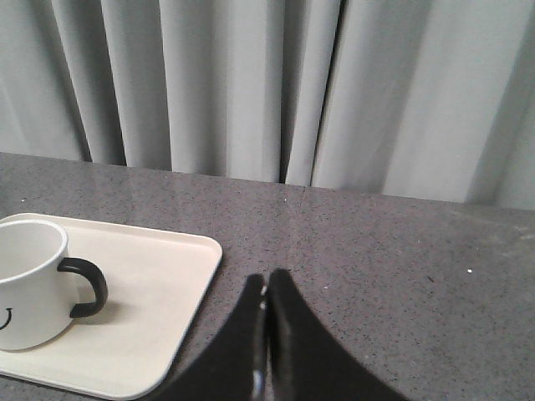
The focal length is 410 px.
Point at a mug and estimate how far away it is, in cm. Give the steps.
Position in the image: (39, 298)
Endpoints: (53, 223), (53, 337)
Span in the image = 337 − 223 = 114 px
Physical span ≈ 10.5 cm
Distance = focal length × physical span ÷ span in the image = 410 × 10.5 ÷ 114 = 37.8 cm
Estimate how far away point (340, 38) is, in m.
0.558
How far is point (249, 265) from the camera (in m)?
0.493
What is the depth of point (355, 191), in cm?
68.1
